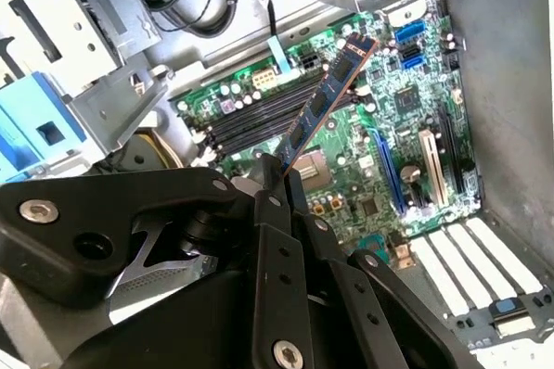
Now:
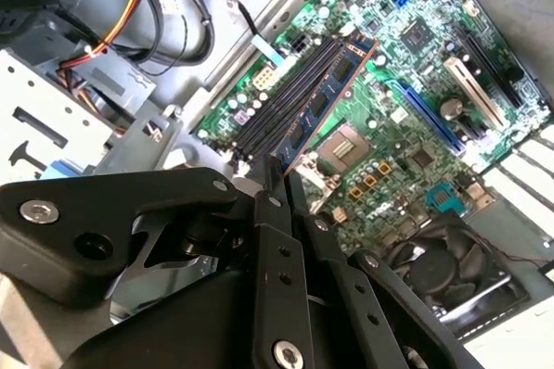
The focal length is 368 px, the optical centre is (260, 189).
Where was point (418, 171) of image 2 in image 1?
[362, 217]
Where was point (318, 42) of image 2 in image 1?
[326, 67]
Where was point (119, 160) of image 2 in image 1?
[100, 100]
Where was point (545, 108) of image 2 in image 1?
[477, 201]
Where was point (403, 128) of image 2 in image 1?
[364, 174]
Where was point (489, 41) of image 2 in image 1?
[459, 129]
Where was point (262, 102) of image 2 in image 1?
[253, 100]
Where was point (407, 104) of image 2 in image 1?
[377, 155]
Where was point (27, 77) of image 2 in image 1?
out of view
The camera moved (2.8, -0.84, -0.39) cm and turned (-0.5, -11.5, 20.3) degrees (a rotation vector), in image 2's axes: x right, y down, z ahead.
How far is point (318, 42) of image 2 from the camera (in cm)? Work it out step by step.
Match in image 1: (326, 67)
Lens distortion: small
Without the rotation = (326, 67) rotated by (0.5, 11.5, -20.3) degrees = (354, 28)
Parallax in x = 354 - 318 = 36 px
Pixels from centre = 354 - 260 = 94 px
Depth = (focal length * move right - pixels from centre * move ahead) / parallax = (368 * 2.8 - 94 * (-0.39)) / 36 = (1030.4 - (-36.66)) / 36 = 1067.06 / 36 = 29.6 cm
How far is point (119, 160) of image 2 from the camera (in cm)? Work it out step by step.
Match in image 1: (100, 100)
Lens distortion: small
Without the rotation = (100, 100) rotated by (0.5, 11.5, -20.3) degrees = (161, 147)
Parallax in x = 161 - 119 = 42 px
Pixels from centre = 161 - 260 = -99 px
Depth = (focal length * move right - pixels from centre * move ahead) / parallax = (368 * 2.8 - (-99) * (-0.39)) / 42 = (1030.4 - 38.61) / 42 = 991.79 / 42 = 23.6 cm
